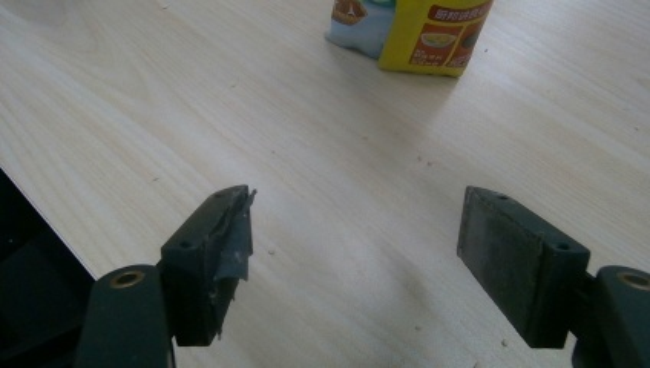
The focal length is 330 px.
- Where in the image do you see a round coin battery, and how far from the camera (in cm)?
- no round coin battery in view
- What's the camera's distance to the spot at 587,144? A rough figure will do.
- 16 centimeters
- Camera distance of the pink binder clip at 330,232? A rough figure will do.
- pink binder clip not found
